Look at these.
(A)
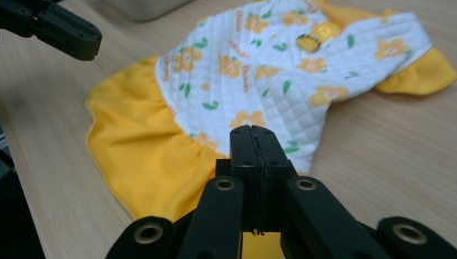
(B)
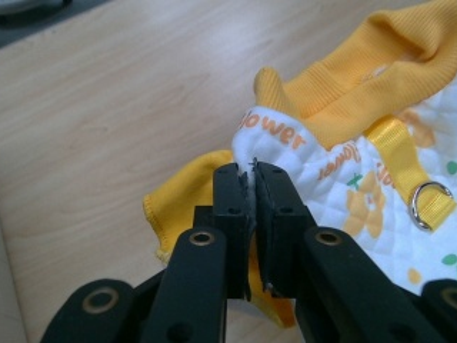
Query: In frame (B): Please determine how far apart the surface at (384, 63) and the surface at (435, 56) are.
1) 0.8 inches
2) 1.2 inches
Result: 1
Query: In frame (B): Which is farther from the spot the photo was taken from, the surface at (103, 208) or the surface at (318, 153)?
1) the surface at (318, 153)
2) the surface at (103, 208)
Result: 2
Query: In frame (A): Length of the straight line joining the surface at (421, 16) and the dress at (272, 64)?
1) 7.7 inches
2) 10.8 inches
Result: 1
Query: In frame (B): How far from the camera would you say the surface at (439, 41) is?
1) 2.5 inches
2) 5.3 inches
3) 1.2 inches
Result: 2
